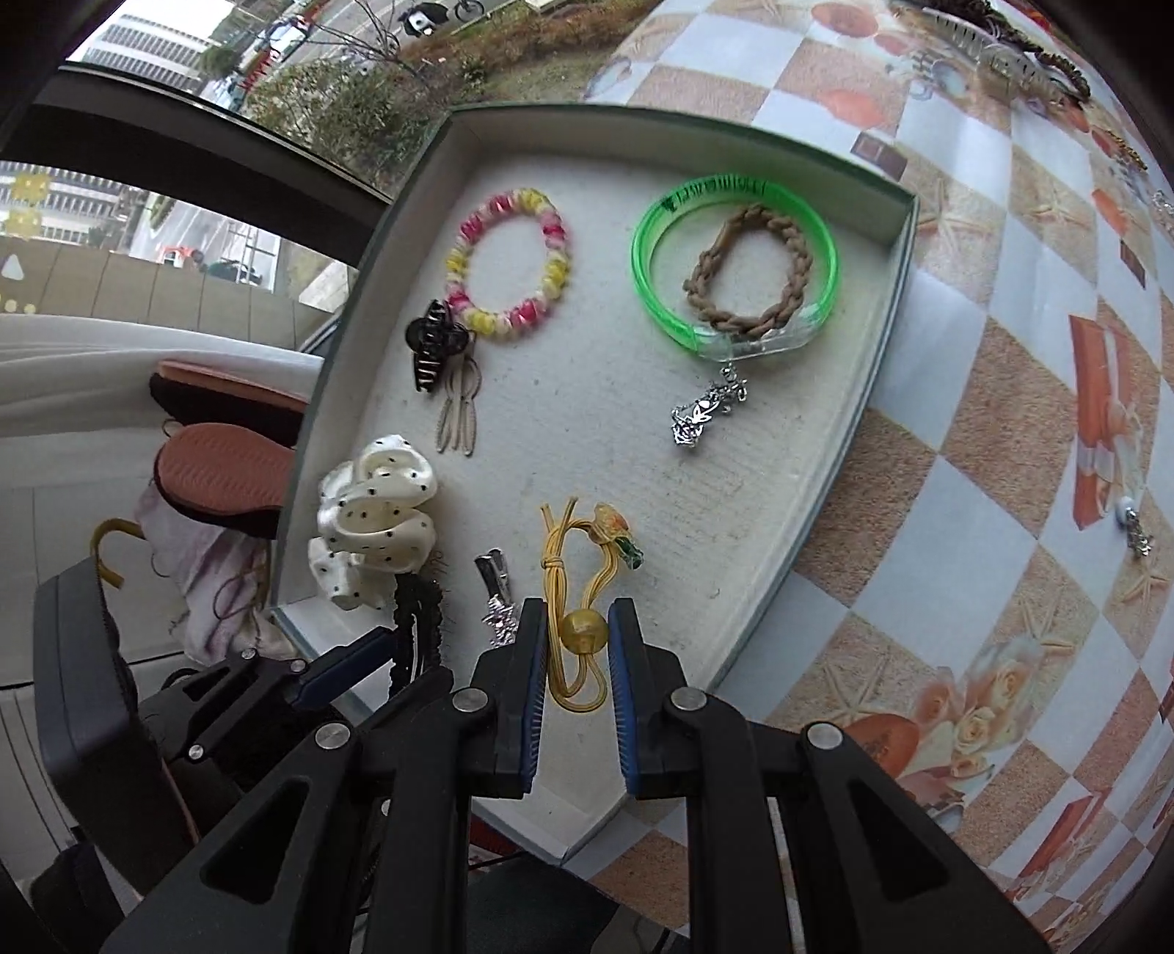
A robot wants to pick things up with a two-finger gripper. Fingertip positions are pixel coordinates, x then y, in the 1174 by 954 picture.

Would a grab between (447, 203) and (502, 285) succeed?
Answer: No

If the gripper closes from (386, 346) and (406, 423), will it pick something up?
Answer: No

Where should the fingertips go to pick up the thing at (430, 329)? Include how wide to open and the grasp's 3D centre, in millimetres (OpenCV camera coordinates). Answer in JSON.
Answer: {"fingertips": [[425, 314], [453, 389]], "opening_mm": 43, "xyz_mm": [-61, -67, 186]}

